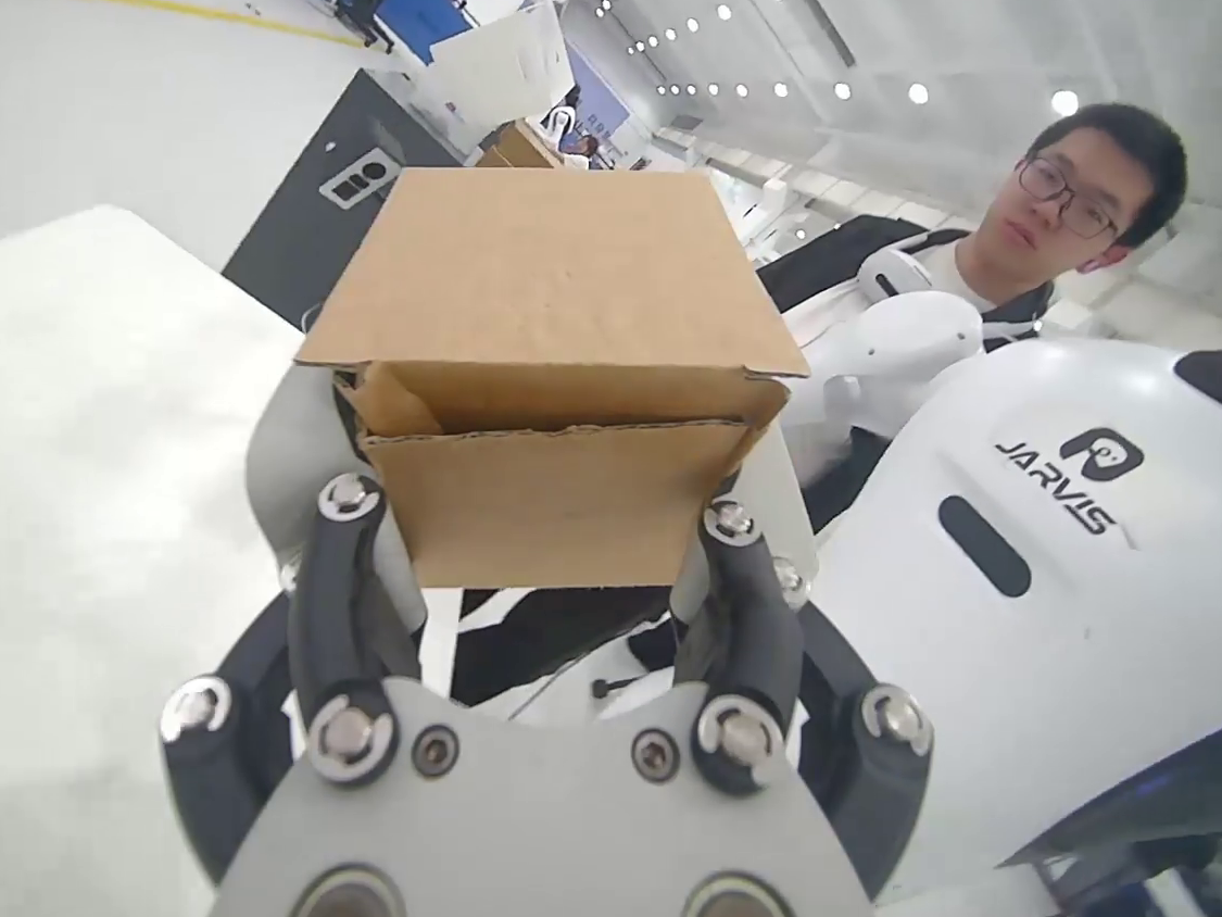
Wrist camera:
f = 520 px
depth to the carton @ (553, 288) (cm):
10
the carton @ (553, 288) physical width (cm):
8
